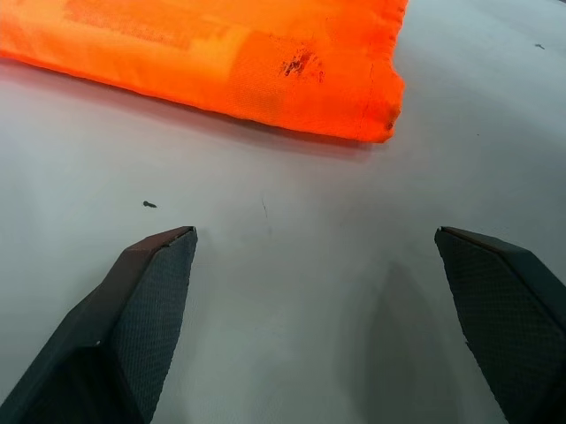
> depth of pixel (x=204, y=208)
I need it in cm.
Pixel (x=204, y=208) sits about 11.6 centimeters away.
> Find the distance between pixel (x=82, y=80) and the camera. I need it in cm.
I'd estimate 14.5 centimeters.
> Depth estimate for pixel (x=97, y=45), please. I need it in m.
Approximately 0.124 meters.
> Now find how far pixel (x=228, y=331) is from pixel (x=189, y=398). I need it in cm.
About 1.8 centimeters apart.
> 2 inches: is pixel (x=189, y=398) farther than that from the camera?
Yes
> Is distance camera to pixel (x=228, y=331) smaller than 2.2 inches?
No
